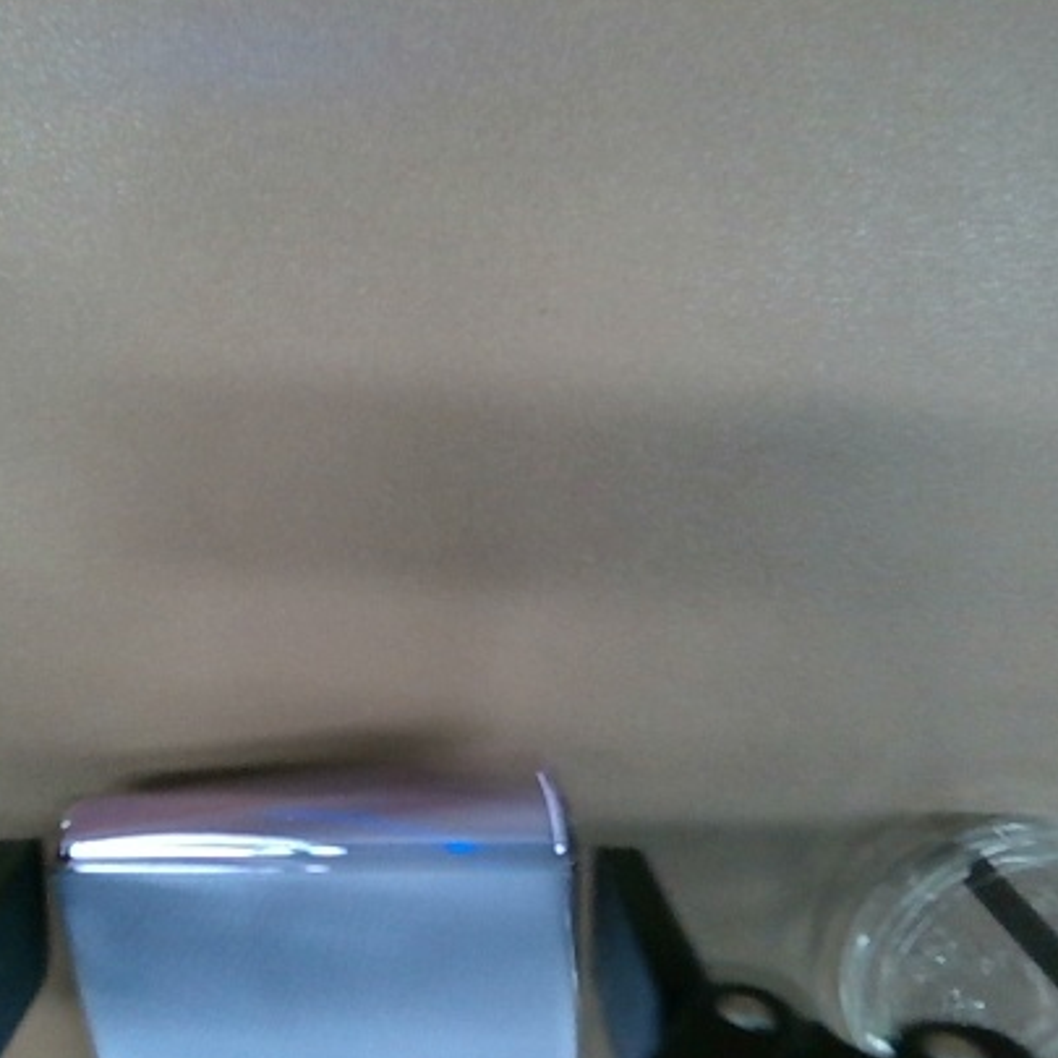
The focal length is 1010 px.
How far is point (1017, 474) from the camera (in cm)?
17.0
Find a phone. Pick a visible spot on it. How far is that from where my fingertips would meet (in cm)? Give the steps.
Where the fingertips would meet: at (329, 879), depth ≈ 16.4 cm
Phone: at (312, 952), depth ≈ 14.2 cm
Ahead = object depth - fingertip depth = 14.2 - 16.4 = -2.2 cm
Right of the fingertips ≈ -0.1 cm
Down from the fingertips ≈ 0.2 cm
Straight-line distance = sqrt(ahead^2 + right^2 + down^2) = sqrt((-2.2)^2 + (-0.1)^2 + 0.2^2) = 2.2 cm
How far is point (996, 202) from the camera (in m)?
0.160
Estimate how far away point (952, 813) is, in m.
0.184
